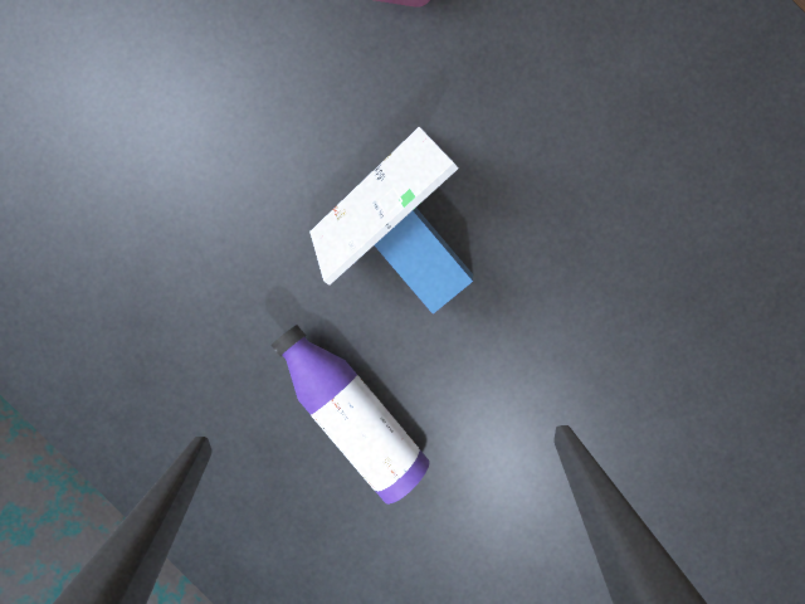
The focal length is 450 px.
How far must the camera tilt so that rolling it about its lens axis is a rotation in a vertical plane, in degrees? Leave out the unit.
76
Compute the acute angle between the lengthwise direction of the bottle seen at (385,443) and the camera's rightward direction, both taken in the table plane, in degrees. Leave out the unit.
50
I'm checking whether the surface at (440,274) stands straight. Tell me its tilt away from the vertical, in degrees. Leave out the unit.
90
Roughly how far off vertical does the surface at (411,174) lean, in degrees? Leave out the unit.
40
